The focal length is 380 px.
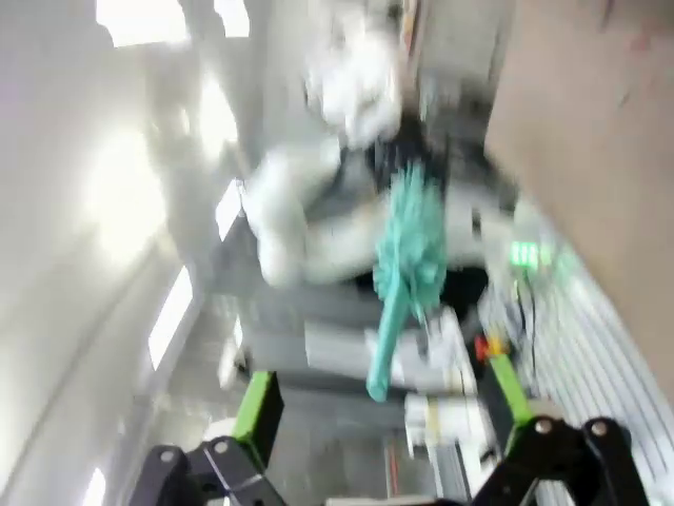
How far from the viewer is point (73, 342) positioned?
193.4 cm

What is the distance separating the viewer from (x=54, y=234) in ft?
5.63

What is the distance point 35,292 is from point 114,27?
1676 mm

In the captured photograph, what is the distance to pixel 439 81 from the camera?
226.8cm

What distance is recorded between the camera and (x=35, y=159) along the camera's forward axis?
1.49m

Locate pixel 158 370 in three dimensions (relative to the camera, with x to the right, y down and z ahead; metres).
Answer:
(-1.503, 0.948, 3.076)

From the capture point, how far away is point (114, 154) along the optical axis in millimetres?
2174

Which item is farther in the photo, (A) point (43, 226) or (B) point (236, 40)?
(B) point (236, 40)

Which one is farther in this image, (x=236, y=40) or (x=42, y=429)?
(x=236, y=40)

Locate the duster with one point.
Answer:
[405, 265]

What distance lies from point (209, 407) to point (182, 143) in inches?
89.64

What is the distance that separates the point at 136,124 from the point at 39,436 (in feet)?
7.02

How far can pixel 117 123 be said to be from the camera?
2.14 metres

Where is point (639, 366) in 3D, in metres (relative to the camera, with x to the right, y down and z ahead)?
(0.507, 0.168, 0.458)

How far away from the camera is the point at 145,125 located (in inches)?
97.34

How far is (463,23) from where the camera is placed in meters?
2.08

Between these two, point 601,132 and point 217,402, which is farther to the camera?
point 217,402

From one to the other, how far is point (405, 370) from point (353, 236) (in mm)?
422
